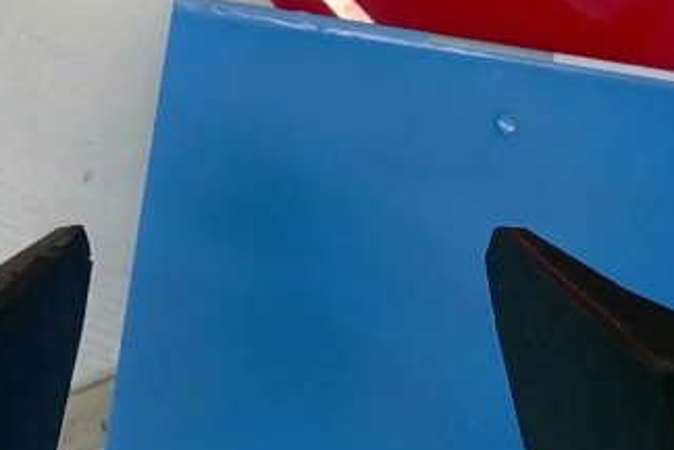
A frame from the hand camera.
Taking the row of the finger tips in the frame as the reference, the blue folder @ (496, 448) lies below it.
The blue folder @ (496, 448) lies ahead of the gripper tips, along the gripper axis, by 1.7 centimetres.
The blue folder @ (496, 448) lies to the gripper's right.
